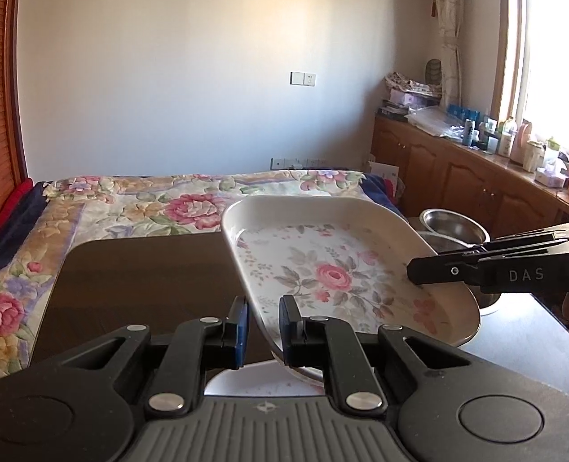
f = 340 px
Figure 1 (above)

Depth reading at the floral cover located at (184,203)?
It's about 1.183 metres away.
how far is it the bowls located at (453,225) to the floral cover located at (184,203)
Just about 0.929 metres.
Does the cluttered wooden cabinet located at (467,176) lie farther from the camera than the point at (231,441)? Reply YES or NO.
YES.
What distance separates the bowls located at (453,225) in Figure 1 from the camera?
The camera is 0.542 metres from the bowls located at (453,225) in Figure 1.
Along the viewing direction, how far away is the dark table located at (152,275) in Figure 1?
It's 0.398 metres away.
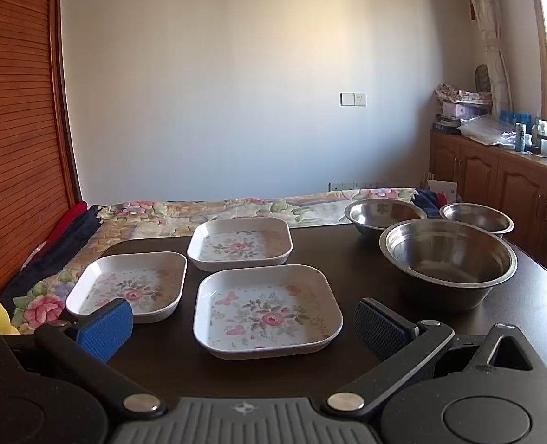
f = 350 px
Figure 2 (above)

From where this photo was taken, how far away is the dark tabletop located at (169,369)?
The camera is 0.288 metres from the dark tabletop located at (169,369).
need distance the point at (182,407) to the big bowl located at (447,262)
About 0.442 metres apart.
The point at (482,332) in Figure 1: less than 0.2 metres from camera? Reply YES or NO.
NO.
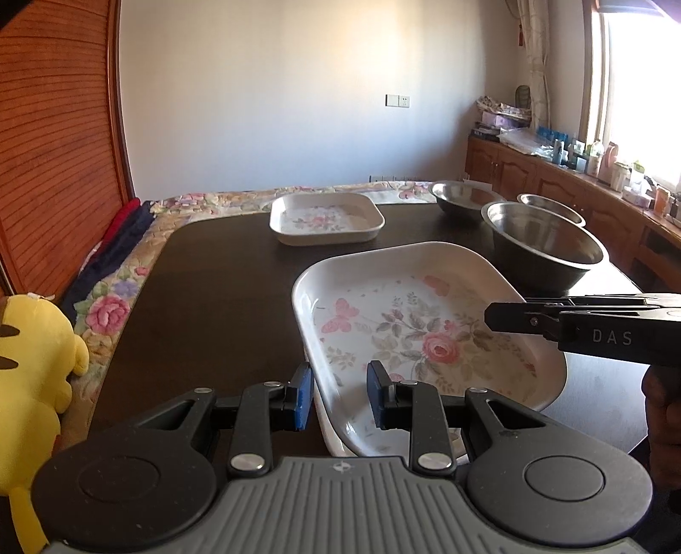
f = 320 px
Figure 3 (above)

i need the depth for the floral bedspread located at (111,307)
0.581 metres from the camera.
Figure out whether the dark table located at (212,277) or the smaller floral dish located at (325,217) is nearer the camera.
That's the dark table.
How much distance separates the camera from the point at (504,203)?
Close to 0.371 metres.
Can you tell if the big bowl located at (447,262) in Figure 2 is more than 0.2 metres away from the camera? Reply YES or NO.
YES.
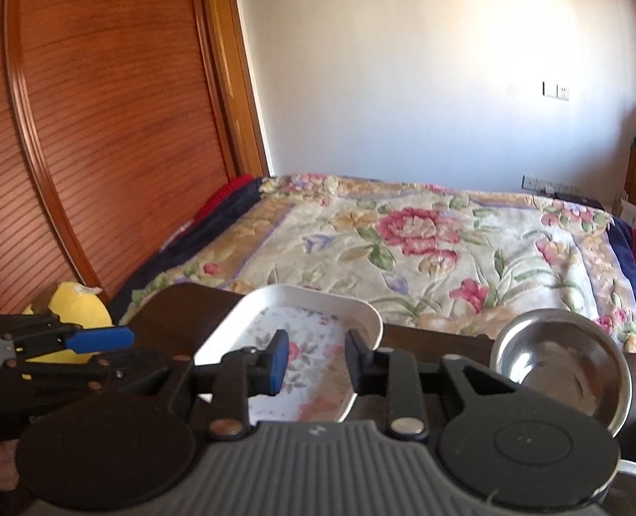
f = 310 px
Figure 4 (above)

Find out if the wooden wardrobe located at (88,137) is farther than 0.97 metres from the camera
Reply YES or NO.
NO.
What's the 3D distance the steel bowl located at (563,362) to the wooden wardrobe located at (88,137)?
Around 0.976 metres.
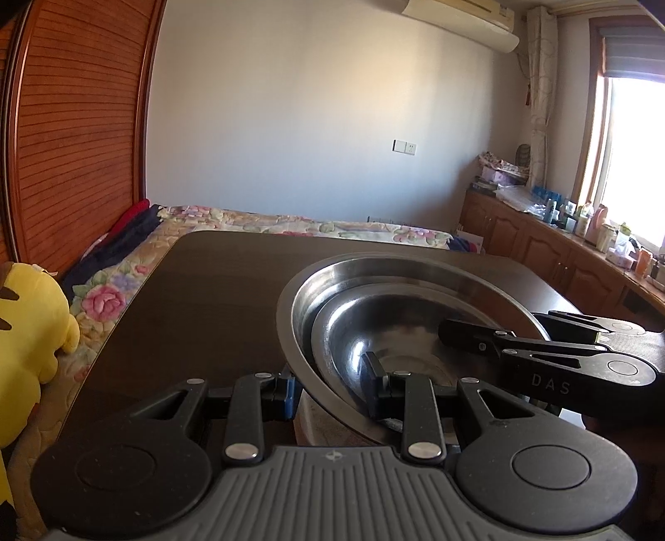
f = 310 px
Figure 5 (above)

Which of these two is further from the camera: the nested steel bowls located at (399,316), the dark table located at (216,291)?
The dark table.
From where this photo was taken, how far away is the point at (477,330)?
Roughly 0.179 metres.
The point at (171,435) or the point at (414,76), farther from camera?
I'd go with the point at (414,76).
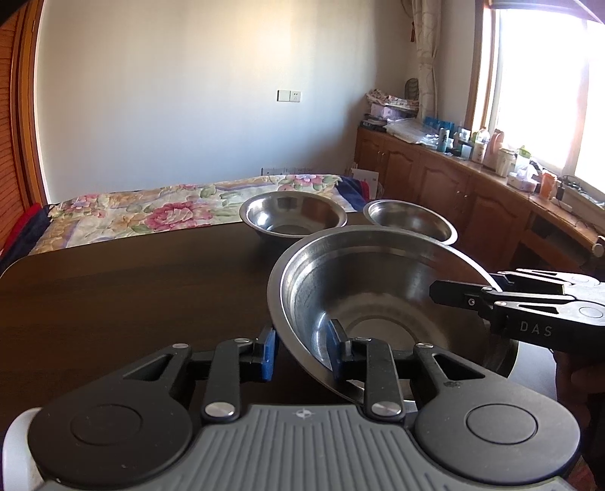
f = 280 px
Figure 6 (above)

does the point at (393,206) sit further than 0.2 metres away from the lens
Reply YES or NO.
YES.
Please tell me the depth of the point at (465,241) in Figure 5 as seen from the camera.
Estimated at 1.461 metres.
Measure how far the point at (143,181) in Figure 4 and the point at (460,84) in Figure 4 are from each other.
~1.603 metres
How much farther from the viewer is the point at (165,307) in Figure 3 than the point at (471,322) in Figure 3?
My estimate is 0.084 metres.
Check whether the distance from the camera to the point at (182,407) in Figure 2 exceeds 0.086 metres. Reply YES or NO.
NO.
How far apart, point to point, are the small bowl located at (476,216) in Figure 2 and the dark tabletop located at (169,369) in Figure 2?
I'd say 0.514 metres.
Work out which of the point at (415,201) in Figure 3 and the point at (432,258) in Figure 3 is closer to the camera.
The point at (432,258) in Figure 3 is closer.
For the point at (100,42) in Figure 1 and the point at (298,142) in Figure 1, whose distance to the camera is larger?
The more distant is the point at (298,142) in Figure 1.
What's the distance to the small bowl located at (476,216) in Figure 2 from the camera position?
0.513 metres.
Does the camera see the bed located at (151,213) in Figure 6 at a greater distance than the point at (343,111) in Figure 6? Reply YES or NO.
NO.
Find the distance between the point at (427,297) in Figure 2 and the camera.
Approximately 0.332 metres.
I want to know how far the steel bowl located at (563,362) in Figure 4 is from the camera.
It's roughly 0.181 metres from the lens.
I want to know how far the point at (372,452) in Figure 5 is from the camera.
0.061 metres, roughly.
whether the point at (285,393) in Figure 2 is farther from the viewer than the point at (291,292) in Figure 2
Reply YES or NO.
NO.
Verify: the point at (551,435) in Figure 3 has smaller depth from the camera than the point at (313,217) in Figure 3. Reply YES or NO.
YES.
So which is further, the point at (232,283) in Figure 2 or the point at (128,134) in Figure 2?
The farther one is the point at (128,134) in Figure 2.
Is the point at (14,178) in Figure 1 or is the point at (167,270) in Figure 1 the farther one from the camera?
The point at (14,178) in Figure 1 sits farther back.
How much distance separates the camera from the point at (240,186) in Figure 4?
Roughly 1.130 metres.
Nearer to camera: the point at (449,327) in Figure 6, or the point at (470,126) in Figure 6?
Looks like the point at (449,327) in Figure 6.
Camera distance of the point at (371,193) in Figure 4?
Looks like 1.137 metres.
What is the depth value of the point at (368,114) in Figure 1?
I'd say 2.230 metres.
